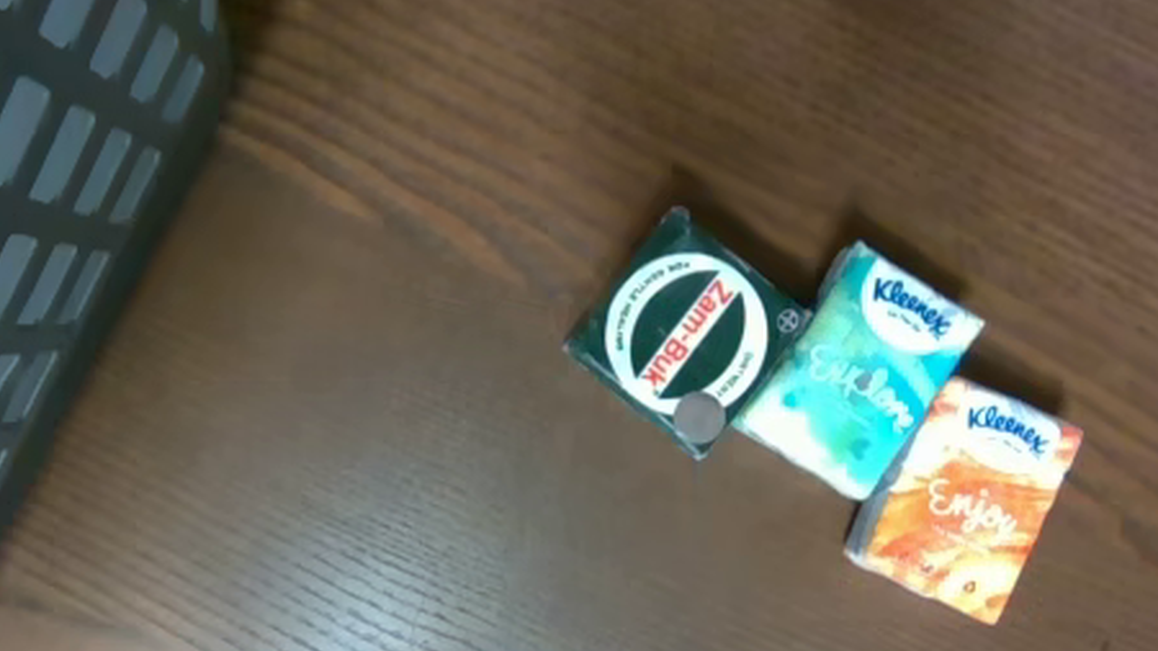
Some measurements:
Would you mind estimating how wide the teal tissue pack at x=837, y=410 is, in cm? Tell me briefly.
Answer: The teal tissue pack at x=837, y=410 is approximately 4.8 centimetres in width.
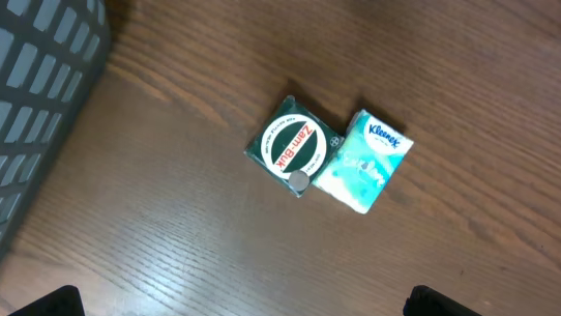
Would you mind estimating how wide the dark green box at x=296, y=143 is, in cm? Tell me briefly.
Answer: The dark green box at x=296, y=143 is approximately 6.0 centimetres in width.
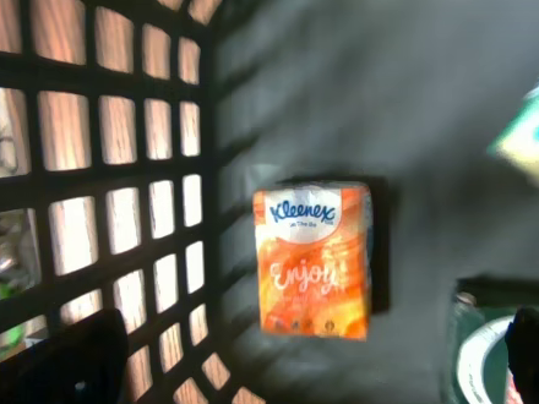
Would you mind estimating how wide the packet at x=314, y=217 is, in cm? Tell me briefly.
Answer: The packet at x=314, y=217 is approximately 5.1 centimetres in width.
